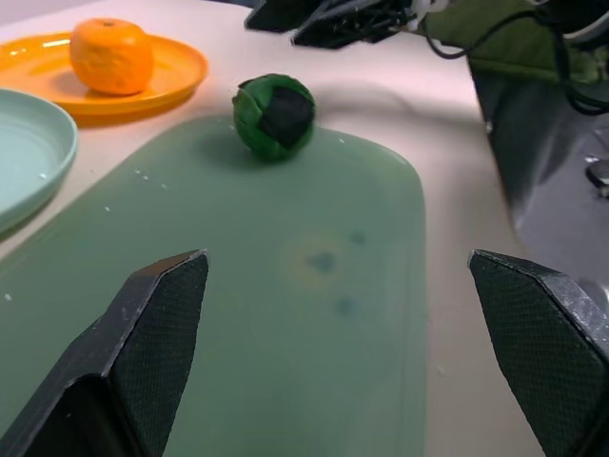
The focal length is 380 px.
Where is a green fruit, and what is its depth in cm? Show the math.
Location: (273, 105)
Edge pixels: (234, 121), (314, 113)
Apparent span = sqrt((314 - 234)^2 + (121 - 113)^2) = 80 px
Physical span ≈ 5.6 cm
Depth = focal length * physical span / apparent span = 380 * 5.6 / 80 = 26.6 cm
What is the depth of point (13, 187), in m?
0.232
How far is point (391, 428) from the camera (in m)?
0.146
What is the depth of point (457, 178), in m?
0.302
